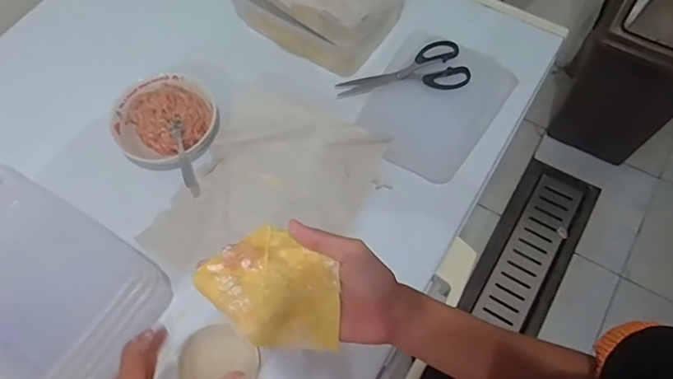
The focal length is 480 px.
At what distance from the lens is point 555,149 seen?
5.247 feet

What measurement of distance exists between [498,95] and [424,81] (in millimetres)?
113

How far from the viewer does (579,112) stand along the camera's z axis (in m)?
1.50

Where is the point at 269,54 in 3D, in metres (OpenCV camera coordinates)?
(-0.115, -0.232, 0.834)

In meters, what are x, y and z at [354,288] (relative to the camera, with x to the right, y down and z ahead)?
(0.014, 0.080, 0.389)

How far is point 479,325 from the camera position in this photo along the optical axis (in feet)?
1.35

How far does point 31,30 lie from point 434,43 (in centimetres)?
71.0

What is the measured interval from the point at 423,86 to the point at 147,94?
15.98 inches

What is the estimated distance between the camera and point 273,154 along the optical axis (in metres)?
0.69

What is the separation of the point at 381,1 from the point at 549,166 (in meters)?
1.12

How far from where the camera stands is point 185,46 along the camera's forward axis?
35.25 inches

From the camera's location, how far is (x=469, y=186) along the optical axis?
2.235 feet

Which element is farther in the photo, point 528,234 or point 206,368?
point 528,234

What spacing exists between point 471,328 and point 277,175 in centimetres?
36.9

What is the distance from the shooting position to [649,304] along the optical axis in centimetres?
136.4

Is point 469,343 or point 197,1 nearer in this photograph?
point 469,343

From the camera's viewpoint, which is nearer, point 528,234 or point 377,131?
point 377,131

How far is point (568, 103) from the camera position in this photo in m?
1.51

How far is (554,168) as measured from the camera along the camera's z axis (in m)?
1.59

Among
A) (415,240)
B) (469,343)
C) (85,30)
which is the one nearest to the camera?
(469,343)

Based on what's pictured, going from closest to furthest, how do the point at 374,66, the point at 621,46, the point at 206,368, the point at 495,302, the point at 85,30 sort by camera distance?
the point at 206,368 < the point at 374,66 < the point at 85,30 < the point at 621,46 < the point at 495,302

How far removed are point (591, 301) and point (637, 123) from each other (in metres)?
0.52

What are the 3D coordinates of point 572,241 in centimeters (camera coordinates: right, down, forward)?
(71.8, 15.9, 147.5)
